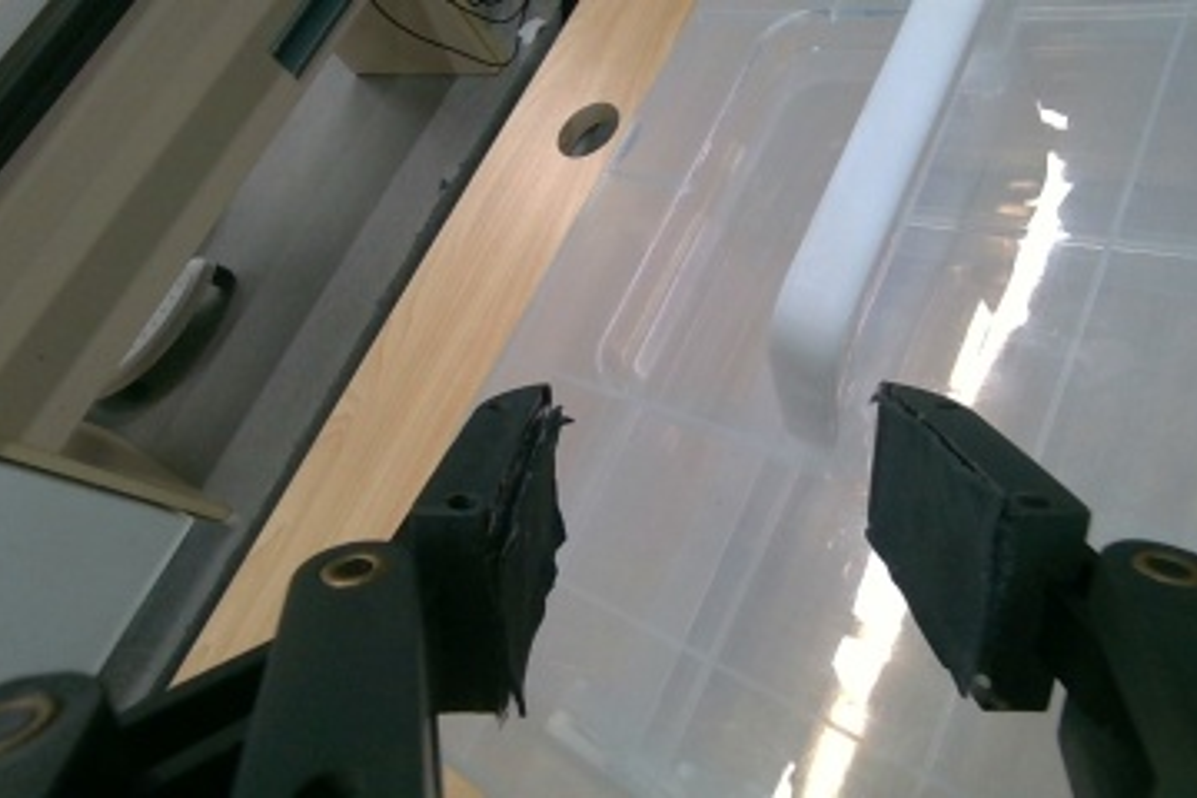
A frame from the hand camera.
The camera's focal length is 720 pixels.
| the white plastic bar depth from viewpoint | 113 mm. |
